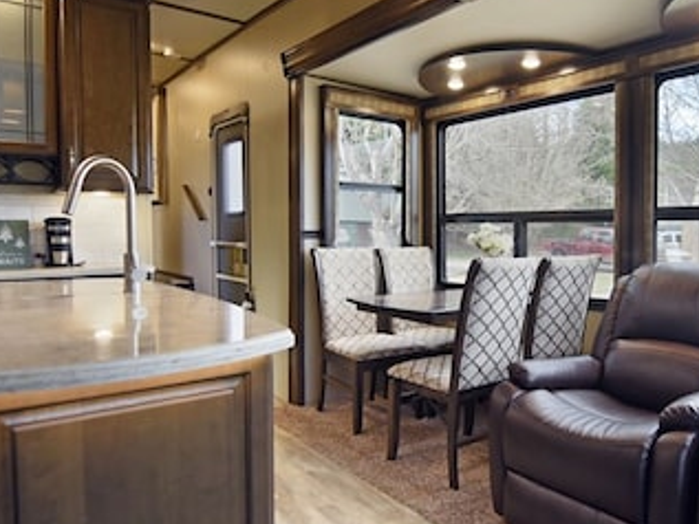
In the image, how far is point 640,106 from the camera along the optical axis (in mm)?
3178

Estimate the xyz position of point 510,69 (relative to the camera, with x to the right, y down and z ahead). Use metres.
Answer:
(1.07, -1.26, 3.73)

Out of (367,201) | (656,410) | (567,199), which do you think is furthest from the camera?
(367,201)

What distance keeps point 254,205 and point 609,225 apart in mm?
2620

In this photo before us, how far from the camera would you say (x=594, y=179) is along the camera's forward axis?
11.6ft

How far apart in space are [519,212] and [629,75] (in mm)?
1192

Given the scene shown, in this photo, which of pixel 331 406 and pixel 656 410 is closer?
pixel 656 410

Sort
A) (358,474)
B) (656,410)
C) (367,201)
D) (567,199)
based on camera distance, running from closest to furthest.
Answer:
(656,410)
(358,474)
(567,199)
(367,201)

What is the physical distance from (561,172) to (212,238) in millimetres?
3306

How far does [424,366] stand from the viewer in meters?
3.13

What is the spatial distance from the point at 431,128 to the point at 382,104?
479mm

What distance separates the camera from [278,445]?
139 inches

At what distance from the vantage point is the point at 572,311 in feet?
10.1

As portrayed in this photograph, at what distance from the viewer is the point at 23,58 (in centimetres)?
375

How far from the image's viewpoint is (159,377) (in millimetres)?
1324

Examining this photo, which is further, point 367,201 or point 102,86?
point 367,201

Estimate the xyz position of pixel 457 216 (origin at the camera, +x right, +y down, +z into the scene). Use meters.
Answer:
(0.87, -0.35, 4.52)

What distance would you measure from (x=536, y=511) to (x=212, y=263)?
13.8 ft

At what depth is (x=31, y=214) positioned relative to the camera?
401 centimetres

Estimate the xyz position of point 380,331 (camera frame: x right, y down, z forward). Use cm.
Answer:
(25, 49, 416)

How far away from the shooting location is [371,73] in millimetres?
4035

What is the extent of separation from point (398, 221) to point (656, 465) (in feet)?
10.2
